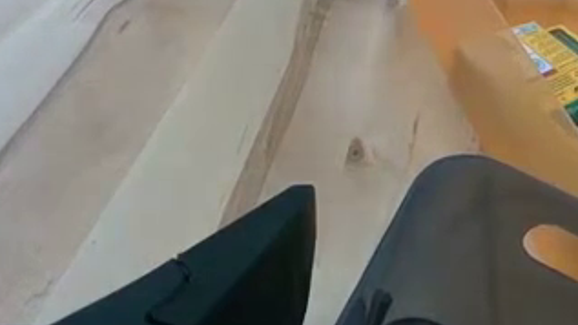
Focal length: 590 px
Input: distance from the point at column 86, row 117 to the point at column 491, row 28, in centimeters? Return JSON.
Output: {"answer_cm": 19.7}
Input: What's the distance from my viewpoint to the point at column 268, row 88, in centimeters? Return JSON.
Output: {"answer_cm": 31.4}
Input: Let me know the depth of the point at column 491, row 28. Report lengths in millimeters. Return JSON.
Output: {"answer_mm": 283}
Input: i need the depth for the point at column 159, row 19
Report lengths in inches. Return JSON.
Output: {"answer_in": 13.4}
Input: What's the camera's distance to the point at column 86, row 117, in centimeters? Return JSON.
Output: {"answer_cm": 28.4}
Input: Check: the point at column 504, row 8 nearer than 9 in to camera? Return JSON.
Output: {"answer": false}
